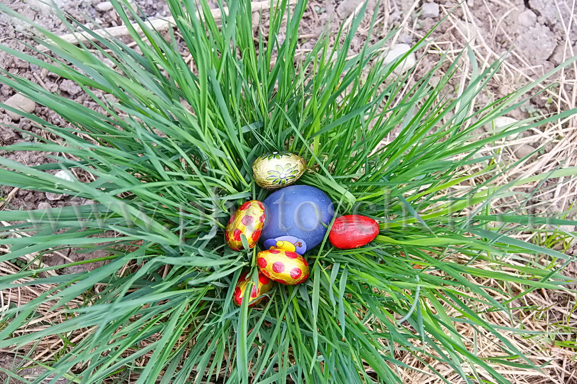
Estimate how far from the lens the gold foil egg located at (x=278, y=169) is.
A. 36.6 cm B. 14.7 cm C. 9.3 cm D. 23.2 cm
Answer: A
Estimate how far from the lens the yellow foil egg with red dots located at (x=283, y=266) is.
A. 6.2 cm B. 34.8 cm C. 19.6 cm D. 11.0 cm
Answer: B
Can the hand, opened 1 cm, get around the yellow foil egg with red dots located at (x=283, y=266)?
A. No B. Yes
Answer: A
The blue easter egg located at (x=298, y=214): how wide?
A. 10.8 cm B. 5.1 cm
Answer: B
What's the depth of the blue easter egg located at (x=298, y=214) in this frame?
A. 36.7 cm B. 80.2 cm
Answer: A
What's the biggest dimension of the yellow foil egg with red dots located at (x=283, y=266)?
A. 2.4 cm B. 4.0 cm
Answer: B
